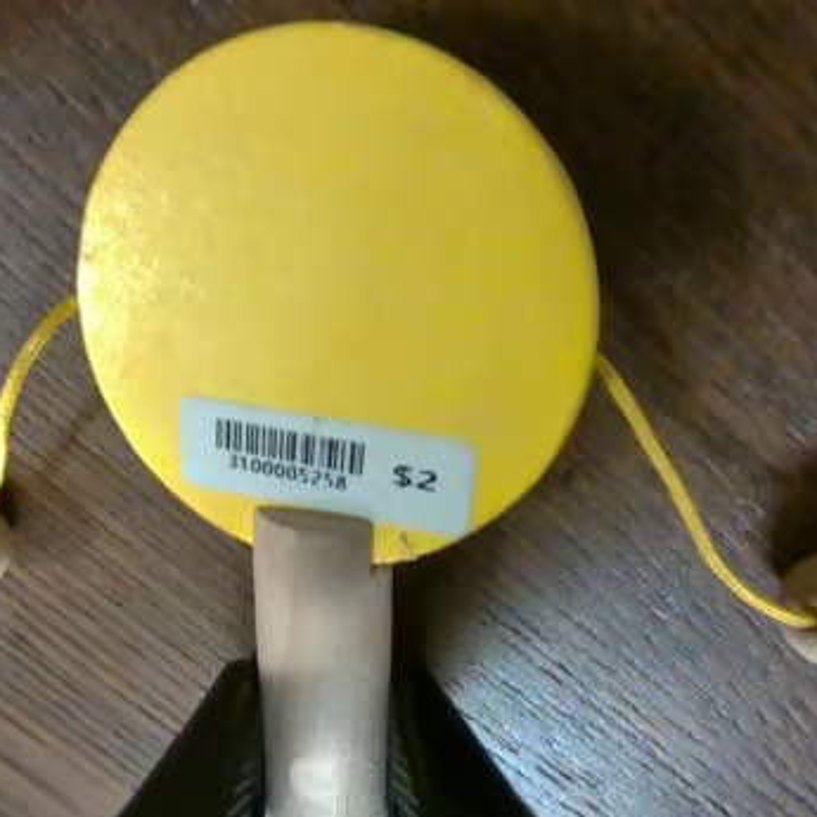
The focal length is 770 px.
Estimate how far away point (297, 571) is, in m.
0.078
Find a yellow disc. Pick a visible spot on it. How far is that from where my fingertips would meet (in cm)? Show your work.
Where the fingertips would meet: pixel (327, 700), depth ≈ 9.5 cm
Yellow disc: pixel (339, 259), depth ≈ 6.9 cm
Forward = object depth - fingertip depth = 6.9 - 9.5 = -2.6 cm
Right of the fingertips ≈ 0.1 cm
Down from the fingertips ≈ -4.9 cm
Straight-line distance = sqrt(forward^2 + right^2 + down^2) = sqrt((-2.6)^2 + 0.1^2 + (-4.9)^2) = 5.5 cm
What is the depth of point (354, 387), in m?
0.072
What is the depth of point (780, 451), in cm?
8.1
